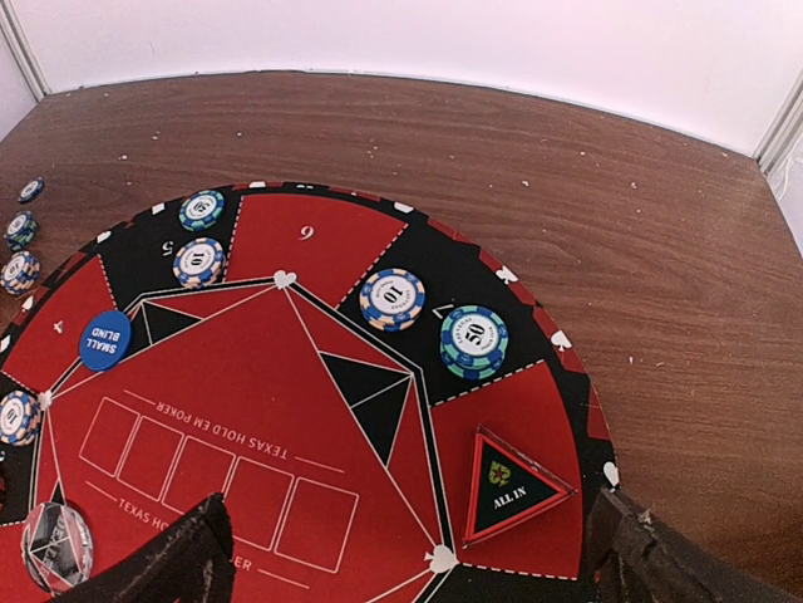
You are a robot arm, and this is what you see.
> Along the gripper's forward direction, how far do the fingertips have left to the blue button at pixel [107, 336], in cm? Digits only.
15.8
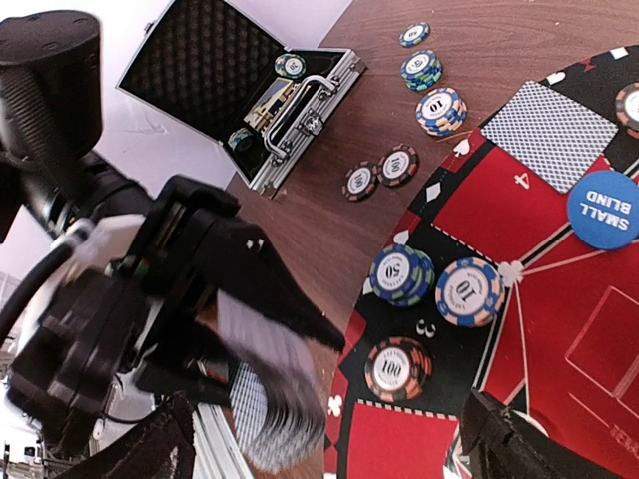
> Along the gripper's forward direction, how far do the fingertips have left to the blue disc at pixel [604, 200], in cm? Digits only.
7.8
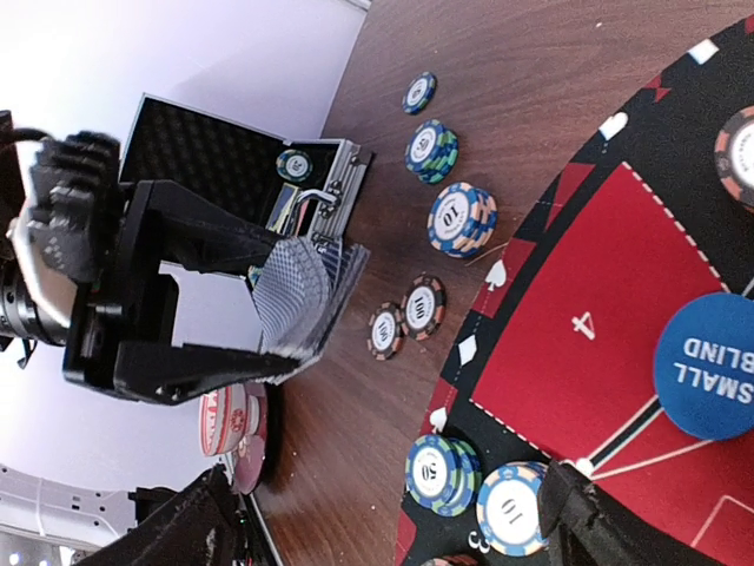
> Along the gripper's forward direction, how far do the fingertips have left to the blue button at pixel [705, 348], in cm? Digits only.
2.3
